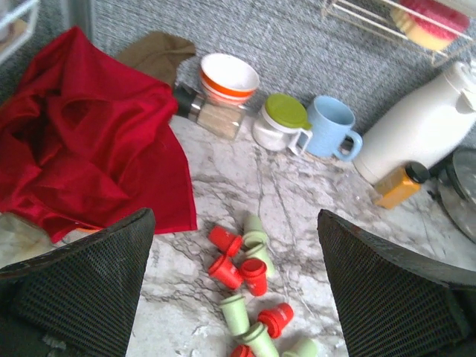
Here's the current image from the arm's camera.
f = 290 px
(1) gripper has to go left to reach the red cloth located at 91,152?
A) Yes B) No
Solution: A)
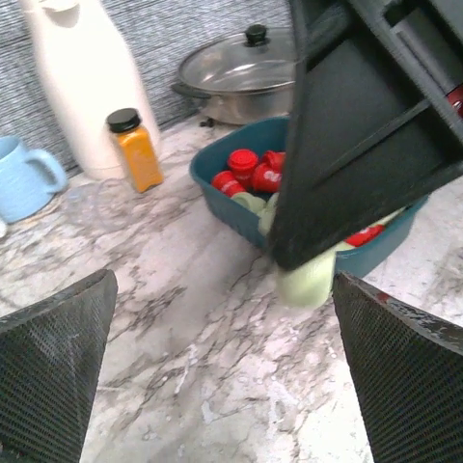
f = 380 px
(2) gripper has to go left to reach the dark teal plastic basket located at 262,135?
A) Yes B) No
Solution: B)
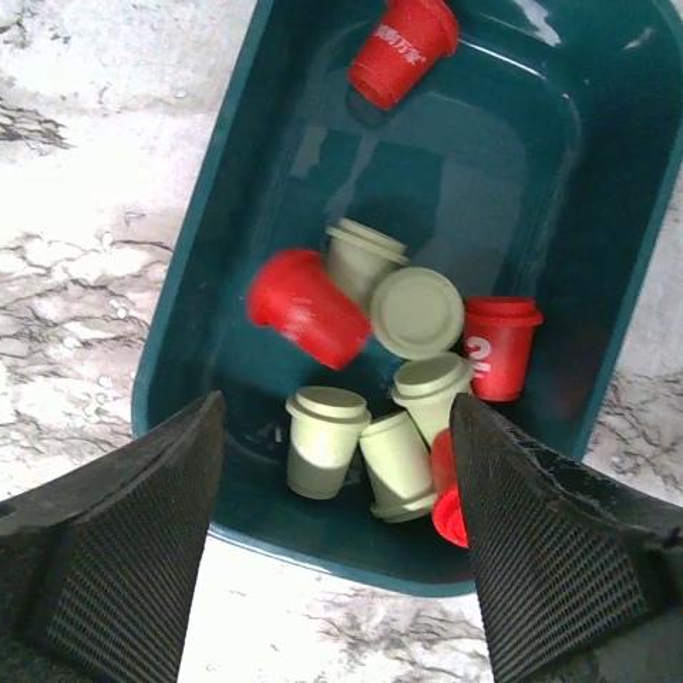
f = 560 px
(3) gripper has to go left to reach the dark teal bin located at 521,171?
A) No B) Yes
Solution: A)
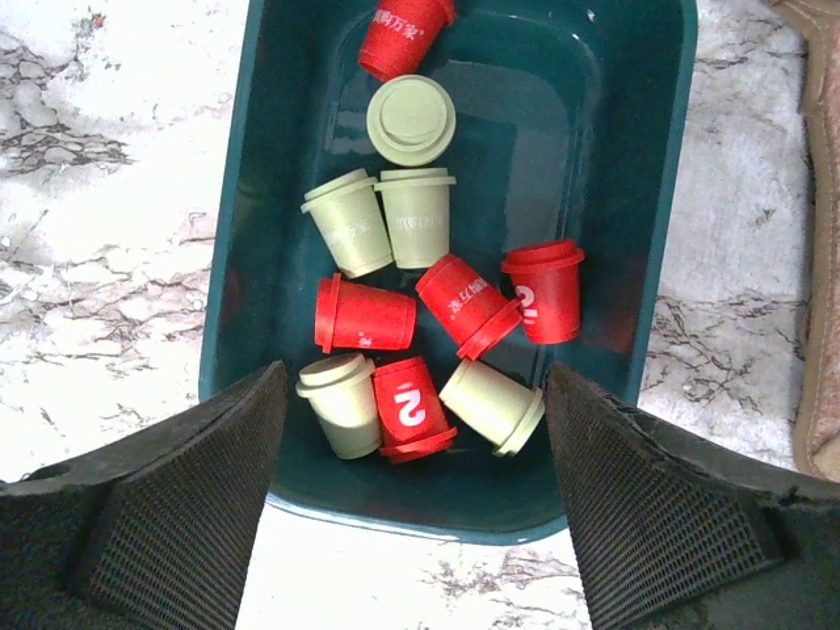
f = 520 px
(4) gripper has to go left to reach the dark teal bin located at 570,88?
A) Yes B) No
Solution: B)
